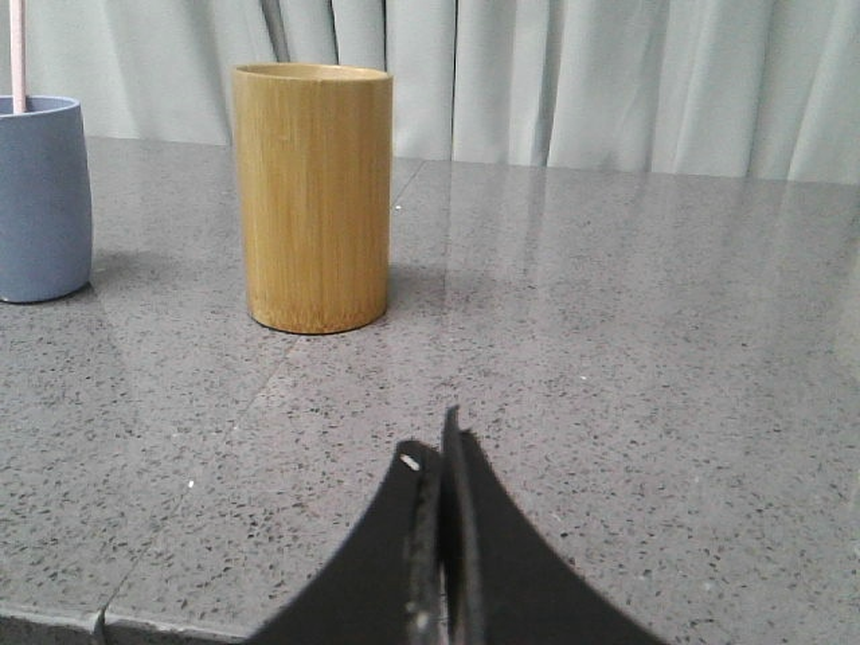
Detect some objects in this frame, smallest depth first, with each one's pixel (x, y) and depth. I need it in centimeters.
brown wooden cup: [313, 141]; 31.4 cm
blue cup: [46, 225]; 36.2 cm
white curtain: [723, 88]; 68.5 cm

